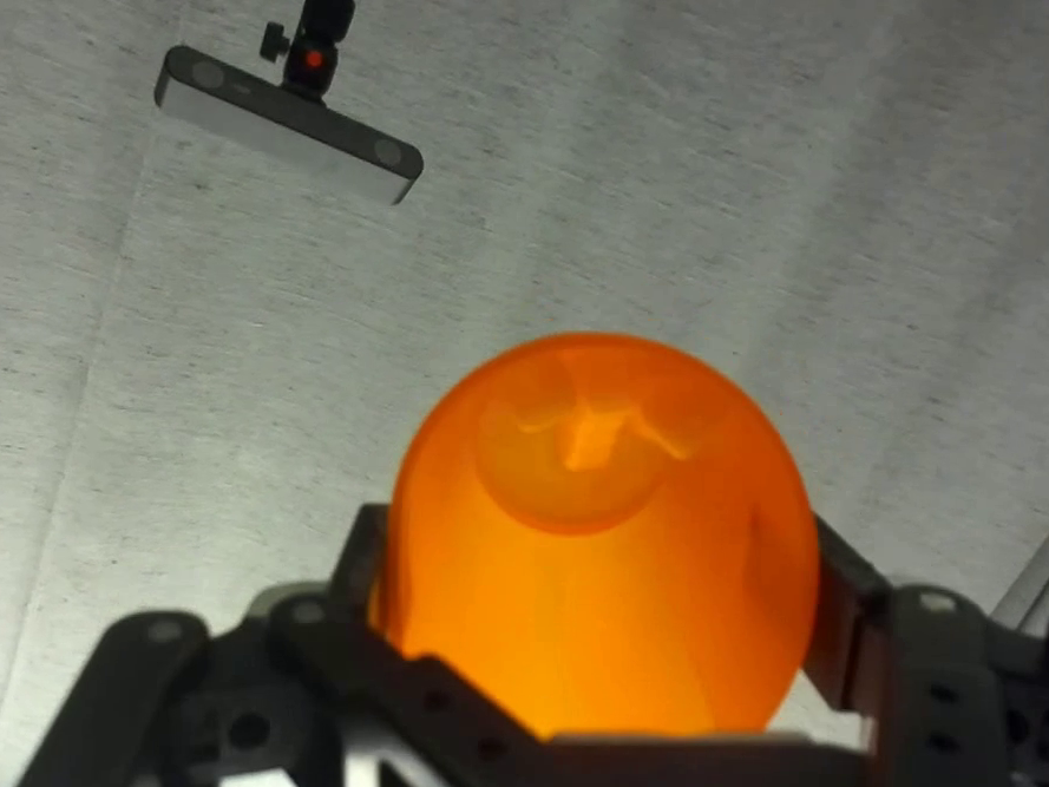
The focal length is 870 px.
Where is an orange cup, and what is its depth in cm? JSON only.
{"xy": [592, 615], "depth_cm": 16.0}
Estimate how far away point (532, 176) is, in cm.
102.5
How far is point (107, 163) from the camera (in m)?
0.978
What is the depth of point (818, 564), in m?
0.138
